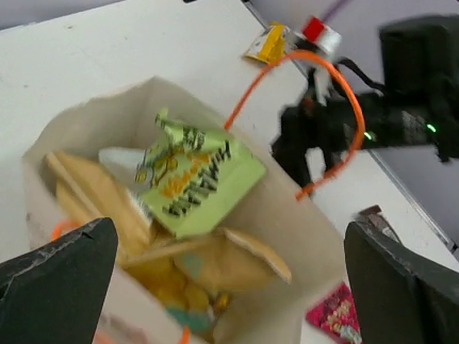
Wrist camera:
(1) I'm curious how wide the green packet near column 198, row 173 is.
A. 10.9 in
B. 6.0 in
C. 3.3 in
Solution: C
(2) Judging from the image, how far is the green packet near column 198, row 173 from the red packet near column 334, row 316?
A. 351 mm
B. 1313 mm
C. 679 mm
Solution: A
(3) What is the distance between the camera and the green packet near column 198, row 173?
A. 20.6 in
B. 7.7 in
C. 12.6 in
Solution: C
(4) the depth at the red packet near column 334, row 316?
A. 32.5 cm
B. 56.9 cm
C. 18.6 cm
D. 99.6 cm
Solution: B
